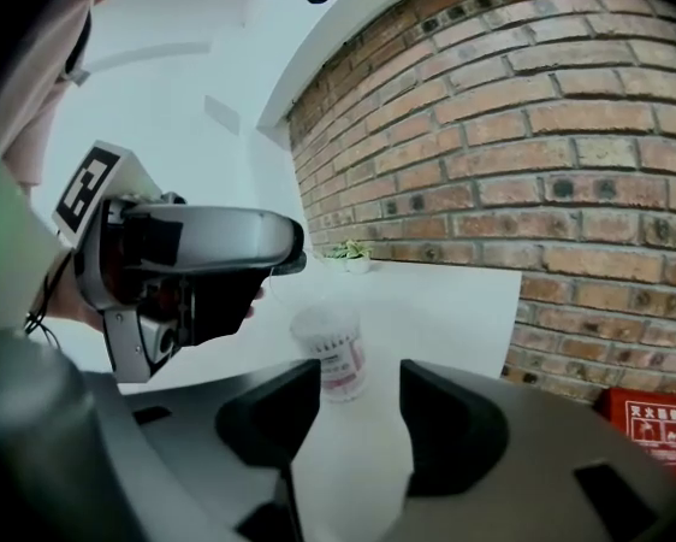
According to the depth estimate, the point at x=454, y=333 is 175 millimetres from the camera.
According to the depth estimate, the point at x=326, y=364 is 124 millimetres from the camera.
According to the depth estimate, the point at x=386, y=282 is 367 millimetres from the camera.
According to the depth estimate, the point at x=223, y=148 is 743 millimetres from the camera.
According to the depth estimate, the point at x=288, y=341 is 251 millimetres from the camera.
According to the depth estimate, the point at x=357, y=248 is 436 millimetres from the camera.
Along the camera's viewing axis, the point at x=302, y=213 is 857 millimetres out.
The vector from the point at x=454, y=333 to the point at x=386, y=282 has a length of 199 millimetres.
